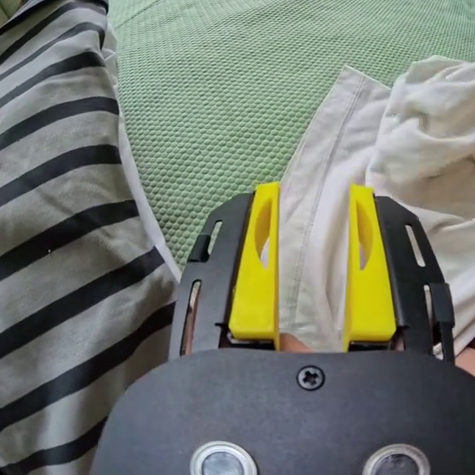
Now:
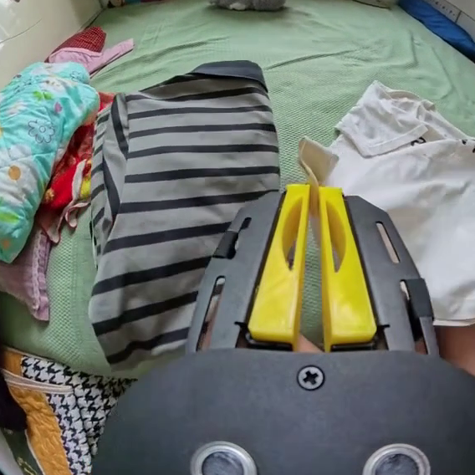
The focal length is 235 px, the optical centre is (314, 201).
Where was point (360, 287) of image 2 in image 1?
moved
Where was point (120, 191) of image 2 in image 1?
out of view
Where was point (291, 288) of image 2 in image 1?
moved
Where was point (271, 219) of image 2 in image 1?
moved
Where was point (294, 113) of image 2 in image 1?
[198, 37]
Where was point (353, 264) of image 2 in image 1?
moved
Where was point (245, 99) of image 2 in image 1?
[52, 30]
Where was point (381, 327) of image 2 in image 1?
on the gripper
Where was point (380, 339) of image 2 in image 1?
on the gripper
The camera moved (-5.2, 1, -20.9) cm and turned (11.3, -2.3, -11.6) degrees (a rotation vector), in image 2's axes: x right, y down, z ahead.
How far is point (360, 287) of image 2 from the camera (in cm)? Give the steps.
Match in image 1: it moved, so can't triangulate
Depth by eye ≈ 7.5 cm
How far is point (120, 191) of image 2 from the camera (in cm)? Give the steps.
Match in image 1: out of view, so can't triangulate
Depth by eye ≈ 17.7 cm
